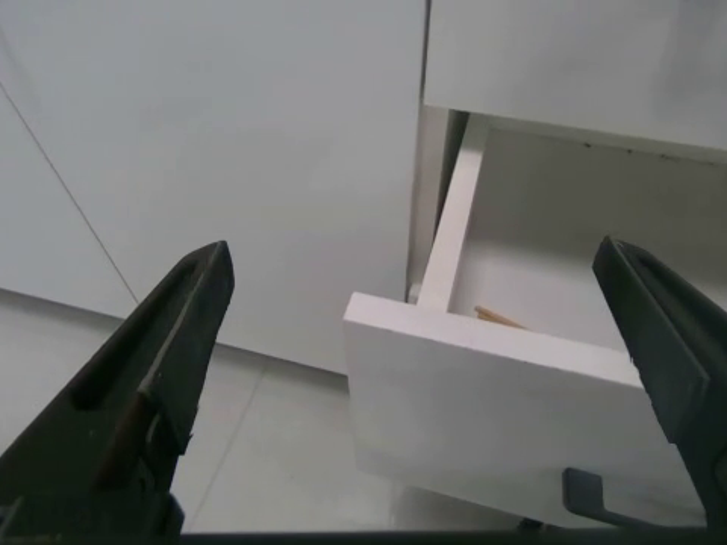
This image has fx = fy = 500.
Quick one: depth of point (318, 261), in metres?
0.469 metres
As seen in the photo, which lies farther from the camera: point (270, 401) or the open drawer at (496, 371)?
Point (270, 401)
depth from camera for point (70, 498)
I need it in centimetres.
6.4 centimetres
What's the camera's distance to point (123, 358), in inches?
3.4 inches
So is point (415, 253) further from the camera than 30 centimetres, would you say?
Yes
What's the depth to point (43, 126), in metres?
0.433 metres
